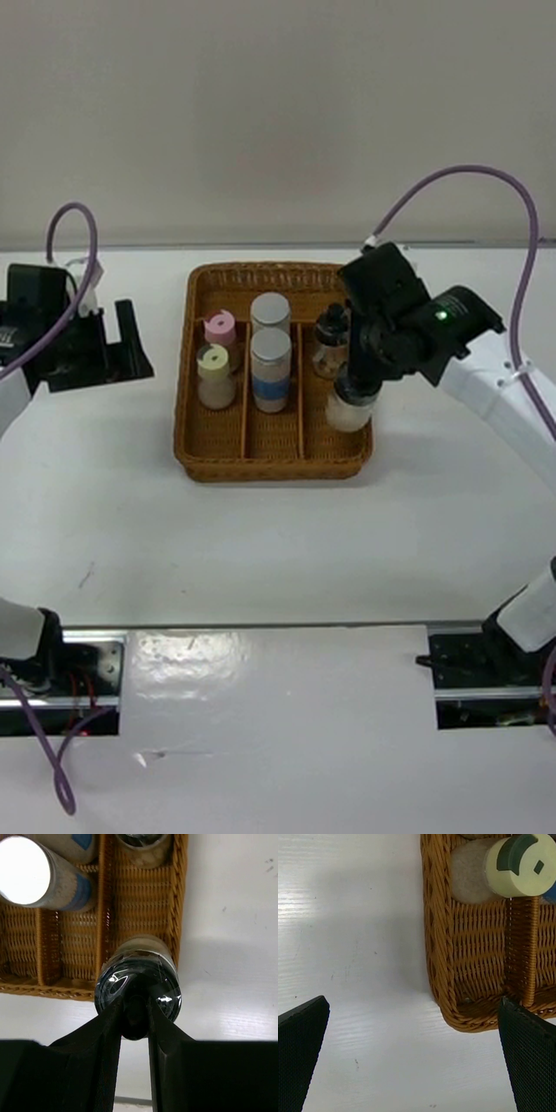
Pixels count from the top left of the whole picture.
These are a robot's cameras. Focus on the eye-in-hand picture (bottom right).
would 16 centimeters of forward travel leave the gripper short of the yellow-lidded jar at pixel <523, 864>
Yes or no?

No.

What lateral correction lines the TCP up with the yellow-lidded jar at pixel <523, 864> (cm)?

Right 7.8 centimeters.

